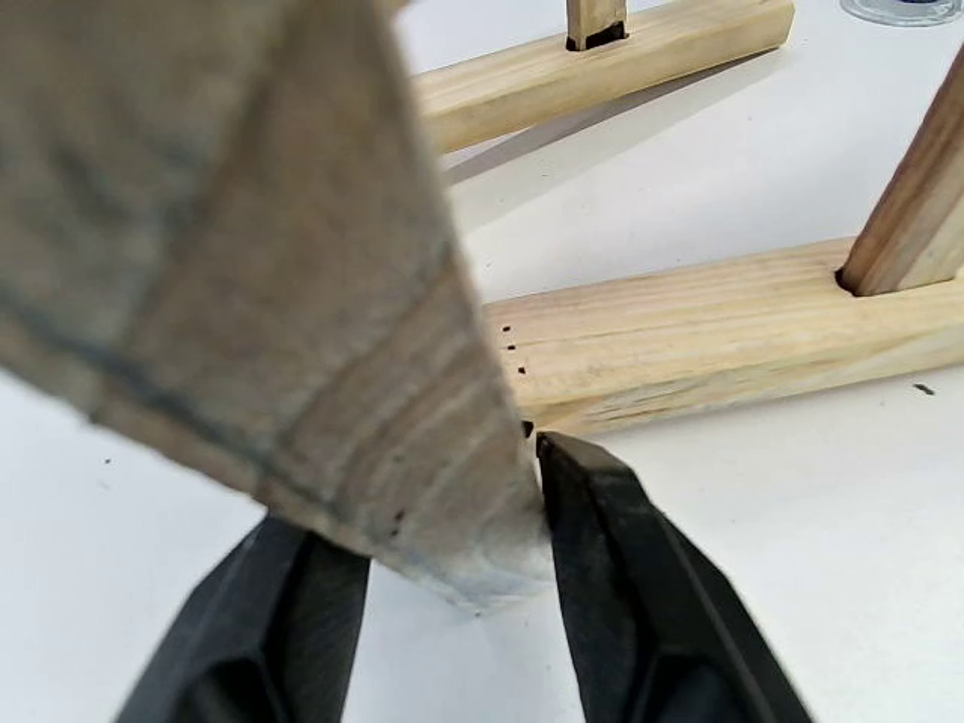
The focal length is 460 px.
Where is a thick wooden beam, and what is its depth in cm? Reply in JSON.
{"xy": [610, 354], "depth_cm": 12.1}
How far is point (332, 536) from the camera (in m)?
0.07
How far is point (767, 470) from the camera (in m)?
0.13
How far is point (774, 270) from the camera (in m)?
0.13
